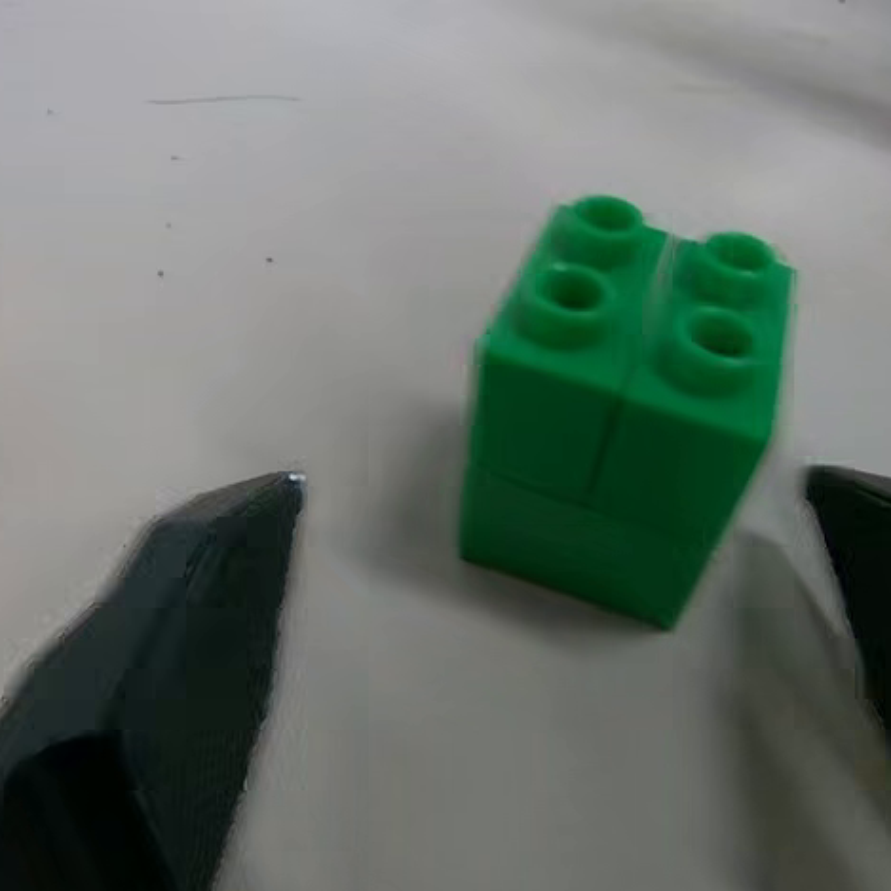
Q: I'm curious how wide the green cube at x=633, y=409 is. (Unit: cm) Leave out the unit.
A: 3.2
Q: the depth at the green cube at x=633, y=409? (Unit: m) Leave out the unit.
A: 0.082
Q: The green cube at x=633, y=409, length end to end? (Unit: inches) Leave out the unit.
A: 2.0
